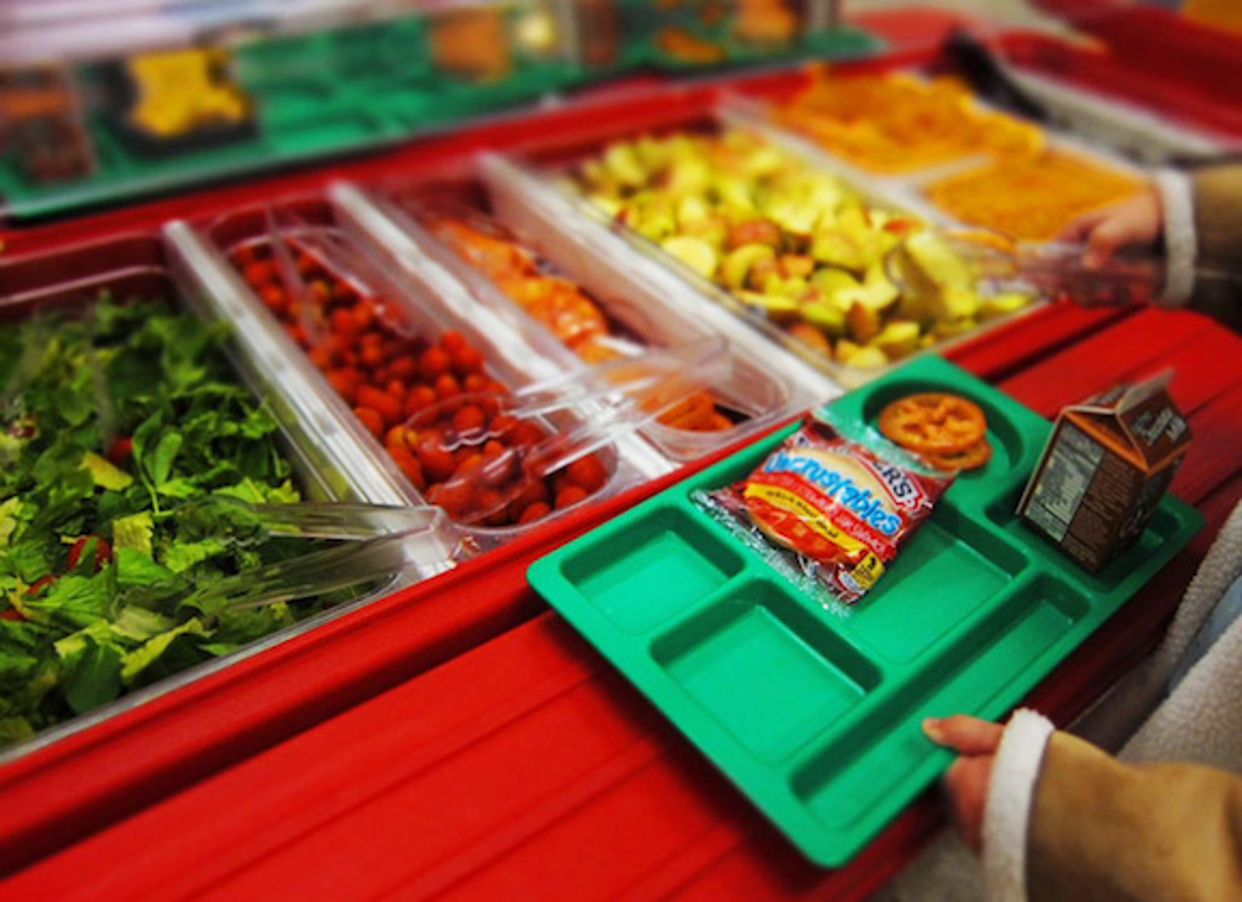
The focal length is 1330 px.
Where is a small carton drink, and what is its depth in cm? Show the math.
Pixel: (1107, 471)
Edges: (1058, 544), (1170, 374)
Size in pixels = √((1170 - 1058)² + (544 - 374)²) = 204 px
Physical size ≈ 9.8 cm
Distance = focal length × physical size / size in pixels = 1330 × 9.8 / 204 = 63.9 cm
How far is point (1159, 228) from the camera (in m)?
0.810
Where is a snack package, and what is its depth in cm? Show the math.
Pixel: (830, 505)
Edges: (710, 512), (937, 499)
Size in pixels = √((937 - 710)² + (512 - 499)²) = 227 px
Physical size ≈ 11.7 cm
Distance = focal length × physical size / size in pixels = 1330 × 11.7 / 227 = 68.6 cm
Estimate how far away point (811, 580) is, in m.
0.667
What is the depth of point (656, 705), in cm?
60.5
